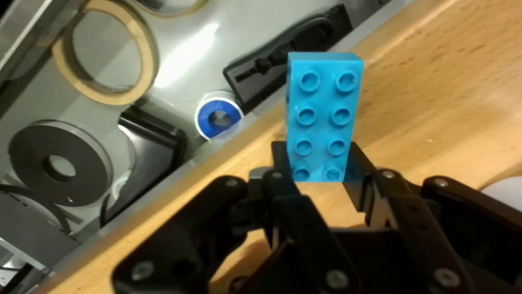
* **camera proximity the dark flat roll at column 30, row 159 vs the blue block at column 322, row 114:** the blue block
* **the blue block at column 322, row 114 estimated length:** 66 millimetres
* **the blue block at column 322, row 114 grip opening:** 33 millimetres
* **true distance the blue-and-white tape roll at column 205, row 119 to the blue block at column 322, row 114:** 191 millimetres
